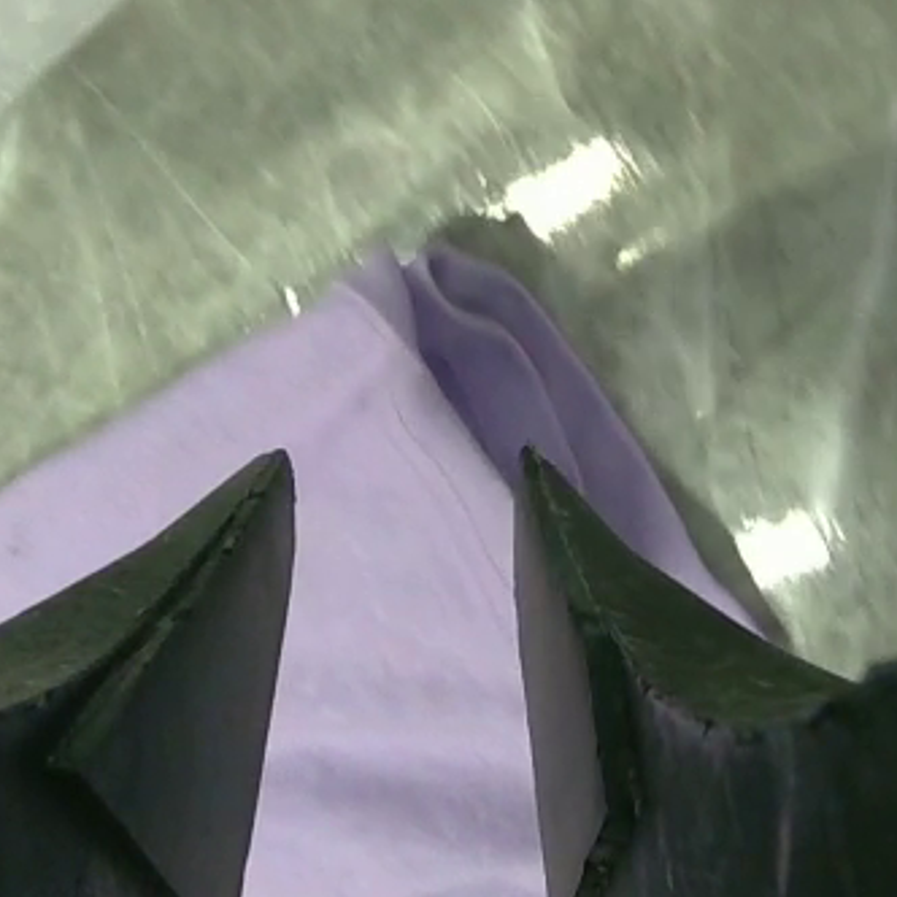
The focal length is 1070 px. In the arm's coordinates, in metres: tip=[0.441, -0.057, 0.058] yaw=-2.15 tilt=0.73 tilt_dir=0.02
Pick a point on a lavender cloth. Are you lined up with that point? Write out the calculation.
Lavender cloth: at (395, 868)
Where the gripper would land if lowered straight down: (519, 395)
Error right in the picture ≈ -0.027 m
Error up in the picture ≈ -0.116 m
Picture right, in the arm's axes = (cos(yaw), sin(yaw)) = (cos(-2.15), sin(-2.15)) = (-0.547, -0.837)
Picture up, in the arm's axes = (-sin(yaw), cos(yaw)) = (0.837, -0.547)
Move = error right × picture right + error up × picture up = -0.027 × (-0.547, -0.837) + (-0.116) × (0.837, -0.547) = (-0.082, 0.086) m
Goal = tip + move = (0.441, -0.057) + (-0.082, 0.086) = (0.359, 0.029) m
Length of the move = √((-0.082)² + 0.086²) = 0.119 m
Lined up (within 0.02 m)? 0.119 ≥ 0.02, so no
